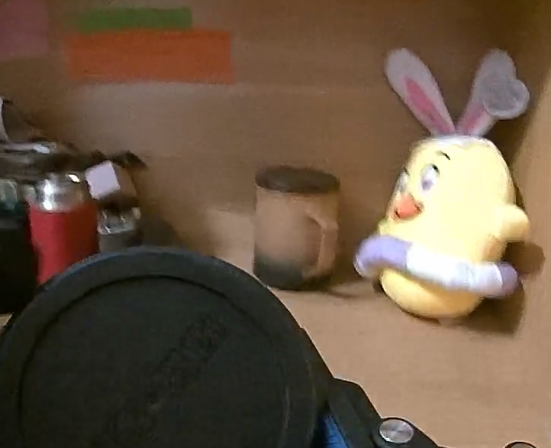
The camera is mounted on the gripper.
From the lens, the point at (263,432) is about 88mm away.
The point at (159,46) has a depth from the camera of 519mm.
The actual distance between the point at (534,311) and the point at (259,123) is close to 363mm.
